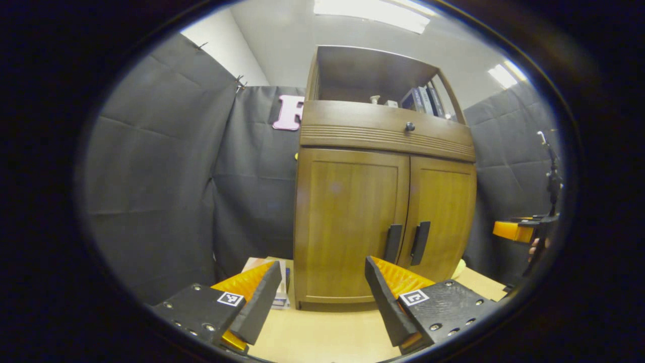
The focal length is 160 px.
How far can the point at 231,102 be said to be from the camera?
796 mm

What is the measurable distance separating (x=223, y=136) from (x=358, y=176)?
862 millimetres

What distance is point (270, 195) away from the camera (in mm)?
824

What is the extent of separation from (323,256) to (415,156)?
329 mm

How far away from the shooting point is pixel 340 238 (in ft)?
1.060

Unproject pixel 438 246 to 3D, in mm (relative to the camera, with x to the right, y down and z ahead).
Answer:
(306, 185, 310)

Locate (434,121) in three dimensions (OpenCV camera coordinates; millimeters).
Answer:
(288, -182, 308)

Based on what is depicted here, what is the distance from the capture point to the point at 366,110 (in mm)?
317

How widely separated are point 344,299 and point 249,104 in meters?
1.184

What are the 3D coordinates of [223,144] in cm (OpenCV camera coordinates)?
(-57.5, -26.2, 79.0)

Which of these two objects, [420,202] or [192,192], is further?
[192,192]

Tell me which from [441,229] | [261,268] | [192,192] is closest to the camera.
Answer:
[261,268]

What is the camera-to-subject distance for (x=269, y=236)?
814mm

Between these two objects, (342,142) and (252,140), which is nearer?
(342,142)

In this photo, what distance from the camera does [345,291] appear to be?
0.329 meters

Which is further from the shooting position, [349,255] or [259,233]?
[259,233]

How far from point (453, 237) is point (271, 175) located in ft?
2.788

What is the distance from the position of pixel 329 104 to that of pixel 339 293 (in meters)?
0.528

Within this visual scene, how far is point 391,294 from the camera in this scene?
0.072 metres

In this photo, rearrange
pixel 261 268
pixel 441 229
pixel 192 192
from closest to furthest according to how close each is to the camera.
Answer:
pixel 261 268 → pixel 441 229 → pixel 192 192

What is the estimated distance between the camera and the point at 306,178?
1.048ft

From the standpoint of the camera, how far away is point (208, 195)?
74.5cm

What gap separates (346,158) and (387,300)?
28.5 centimetres
